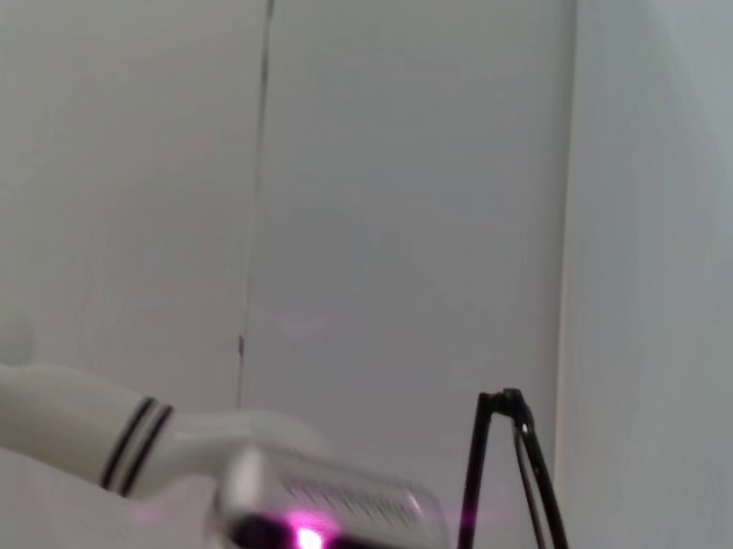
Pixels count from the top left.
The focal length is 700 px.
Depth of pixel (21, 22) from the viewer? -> Around 71.2 centimeters.
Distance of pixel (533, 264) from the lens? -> Around 84.6 centimeters.
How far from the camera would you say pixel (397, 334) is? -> Around 80.1 centimeters.
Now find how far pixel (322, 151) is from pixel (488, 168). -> Around 19.8 centimeters.
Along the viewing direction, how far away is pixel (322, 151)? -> Around 78.4 centimeters.
